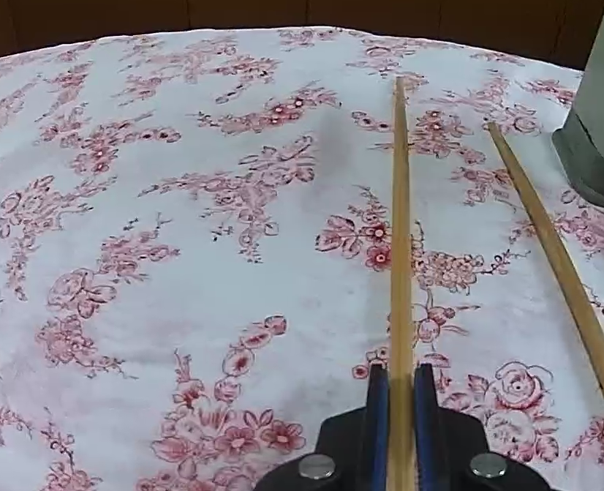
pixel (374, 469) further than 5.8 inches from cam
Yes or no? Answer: no
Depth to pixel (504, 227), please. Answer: about 17.0 centimetres
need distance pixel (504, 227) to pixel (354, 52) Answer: about 16.6 centimetres
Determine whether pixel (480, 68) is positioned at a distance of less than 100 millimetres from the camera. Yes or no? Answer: no
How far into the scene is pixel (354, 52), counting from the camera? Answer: about 27.4 centimetres
